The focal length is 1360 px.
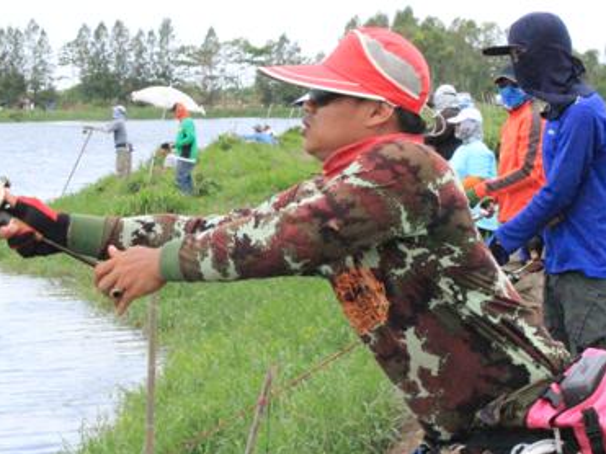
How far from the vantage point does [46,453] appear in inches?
388

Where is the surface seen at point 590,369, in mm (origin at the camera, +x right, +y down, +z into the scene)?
(654, 327, 3144)

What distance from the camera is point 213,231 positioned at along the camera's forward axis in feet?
9.86

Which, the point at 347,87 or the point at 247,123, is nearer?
the point at 347,87

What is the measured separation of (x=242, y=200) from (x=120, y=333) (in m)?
6.22

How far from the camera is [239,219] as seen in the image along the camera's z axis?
3030mm

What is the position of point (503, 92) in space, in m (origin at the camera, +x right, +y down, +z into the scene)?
(0.99, -0.66, 6.81)

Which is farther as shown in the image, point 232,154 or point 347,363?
point 232,154

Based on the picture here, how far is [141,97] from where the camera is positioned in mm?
27093

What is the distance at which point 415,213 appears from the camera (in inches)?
116

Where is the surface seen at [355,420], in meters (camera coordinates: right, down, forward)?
(0.29, 1.09, 7.68)

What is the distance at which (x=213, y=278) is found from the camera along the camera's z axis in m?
2.97

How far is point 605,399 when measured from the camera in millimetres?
3087

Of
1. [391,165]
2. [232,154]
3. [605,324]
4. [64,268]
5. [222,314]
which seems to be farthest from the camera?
[232,154]

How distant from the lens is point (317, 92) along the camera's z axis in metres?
3.23

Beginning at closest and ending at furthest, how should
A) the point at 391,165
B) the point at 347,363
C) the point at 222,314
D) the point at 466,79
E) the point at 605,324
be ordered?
1. the point at 391,165
2. the point at 605,324
3. the point at 347,363
4. the point at 222,314
5. the point at 466,79

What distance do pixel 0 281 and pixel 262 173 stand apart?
4960 mm

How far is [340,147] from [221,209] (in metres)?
16.6

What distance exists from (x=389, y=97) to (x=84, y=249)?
86 centimetres

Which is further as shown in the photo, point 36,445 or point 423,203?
point 36,445

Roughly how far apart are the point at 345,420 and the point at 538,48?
3.10 m

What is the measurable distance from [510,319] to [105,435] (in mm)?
6192

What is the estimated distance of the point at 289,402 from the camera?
320 inches
